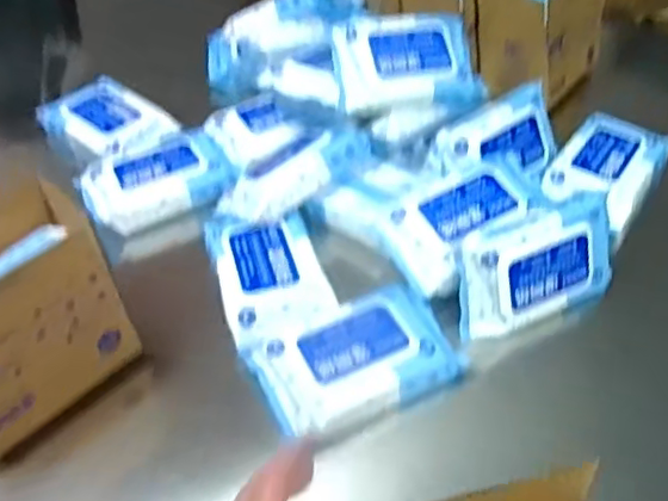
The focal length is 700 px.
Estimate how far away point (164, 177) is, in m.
0.808
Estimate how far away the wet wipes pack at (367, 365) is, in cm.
64.9
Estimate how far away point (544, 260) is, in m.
0.673
